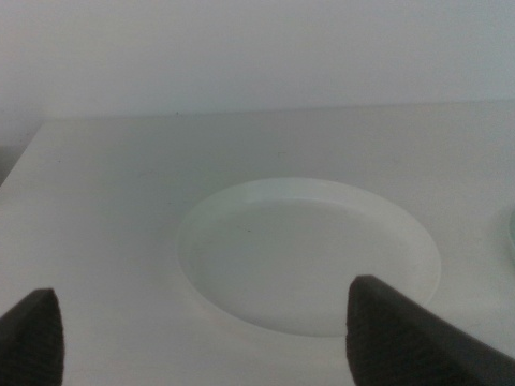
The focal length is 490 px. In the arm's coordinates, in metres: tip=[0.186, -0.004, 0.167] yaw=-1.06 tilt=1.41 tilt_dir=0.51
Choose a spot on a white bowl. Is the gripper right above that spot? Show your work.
White bowl: at (310, 252)
Going straight down, the gripper lands: below the picture
Gap right in the picture ~ 0.089 m
Gap up in the picture ~ 0.217 m
Picture right, in the arm's axes = (cos(yaw), sin(yaw)) = (cos(-1.06), sin(-1.06)) = (0.489, -0.872)
Picture up, in the arm's axes = (-sin(yaw), cos(yaw)) = (0.872, 0.489)
Move = gap right * picture right + gap up * picture up = 0.089 * (0.489, -0.872) + 0.217 * (0.872, 0.489) = (0.233, 0.029) m
New position = tip + move = (0.186, -0.004) + (0.233, 0.029) = (0.419, 0.025) m
Length of the move = sqrt(0.233**2 + 0.029**2) = 0.235 m
Lined up (within 0.02 m)? 0.235 >= 0.02, so no
